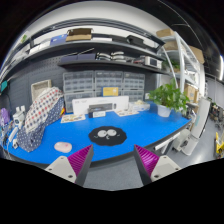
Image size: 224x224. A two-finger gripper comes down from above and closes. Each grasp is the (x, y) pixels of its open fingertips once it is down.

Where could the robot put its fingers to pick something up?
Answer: [[65, 155], [72, 144]]

